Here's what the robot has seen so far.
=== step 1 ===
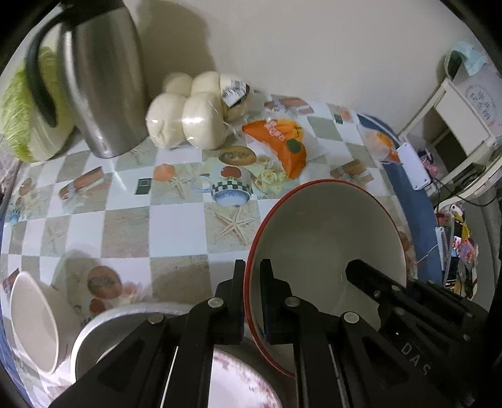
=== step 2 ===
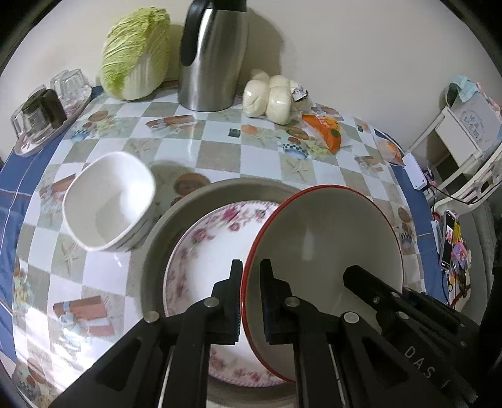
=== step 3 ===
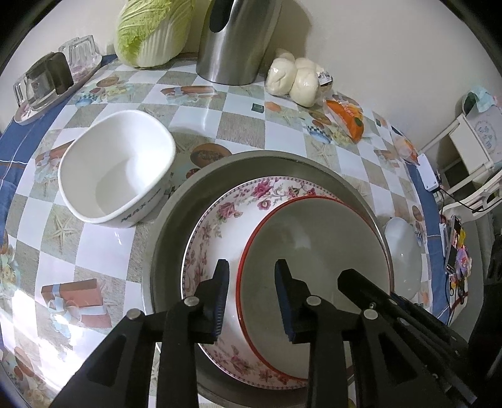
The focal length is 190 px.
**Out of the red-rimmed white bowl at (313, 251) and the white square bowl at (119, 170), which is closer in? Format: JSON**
{"estimate": "red-rimmed white bowl"}

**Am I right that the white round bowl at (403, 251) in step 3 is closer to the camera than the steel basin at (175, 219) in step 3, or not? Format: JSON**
{"estimate": false}

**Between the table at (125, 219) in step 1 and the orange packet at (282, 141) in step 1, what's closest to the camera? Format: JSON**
{"estimate": "table"}

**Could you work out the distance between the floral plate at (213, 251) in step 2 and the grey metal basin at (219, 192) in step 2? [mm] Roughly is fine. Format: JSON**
{"estimate_mm": 61}

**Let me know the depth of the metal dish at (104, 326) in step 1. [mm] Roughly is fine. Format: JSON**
{"estimate_mm": 106}

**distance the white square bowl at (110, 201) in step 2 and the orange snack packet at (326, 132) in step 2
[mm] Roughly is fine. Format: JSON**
{"estimate_mm": 398}

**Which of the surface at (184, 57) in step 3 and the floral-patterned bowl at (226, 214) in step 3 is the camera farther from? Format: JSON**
{"estimate": "surface at (184, 57) in step 3"}

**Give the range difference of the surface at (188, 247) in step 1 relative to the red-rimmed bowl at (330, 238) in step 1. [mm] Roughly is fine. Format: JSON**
{"estimate_mm": 60}

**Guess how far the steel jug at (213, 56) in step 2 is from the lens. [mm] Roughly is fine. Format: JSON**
{"estimate_mm": 242}

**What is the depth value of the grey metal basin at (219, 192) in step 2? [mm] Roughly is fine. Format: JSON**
{"estimate_mm": 194}

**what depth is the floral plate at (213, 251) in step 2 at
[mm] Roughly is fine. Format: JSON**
{"estimate_mm": 188}

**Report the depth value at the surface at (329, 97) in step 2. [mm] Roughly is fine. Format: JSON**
{"estimate_mm": 434}

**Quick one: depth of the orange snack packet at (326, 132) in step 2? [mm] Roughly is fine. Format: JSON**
{"estimate_mm": 342}

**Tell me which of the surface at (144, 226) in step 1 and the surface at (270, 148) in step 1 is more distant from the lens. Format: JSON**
{"estimate": "surface at (270, 148) in step 1"}

